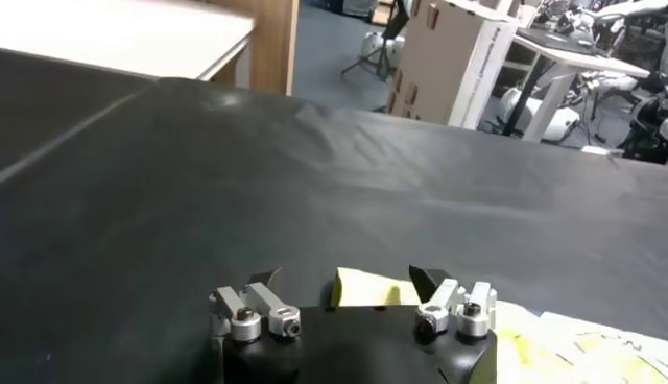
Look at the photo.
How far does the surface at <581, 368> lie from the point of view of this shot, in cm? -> Around 20.2 centimeters
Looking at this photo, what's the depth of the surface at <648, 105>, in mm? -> Around 1752 millimeters
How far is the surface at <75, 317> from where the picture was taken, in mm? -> Around 194 millimeters
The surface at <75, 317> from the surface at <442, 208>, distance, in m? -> Around 0.300 meters
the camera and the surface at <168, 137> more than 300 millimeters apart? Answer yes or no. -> Yes
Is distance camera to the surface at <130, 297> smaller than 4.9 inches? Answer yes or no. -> No
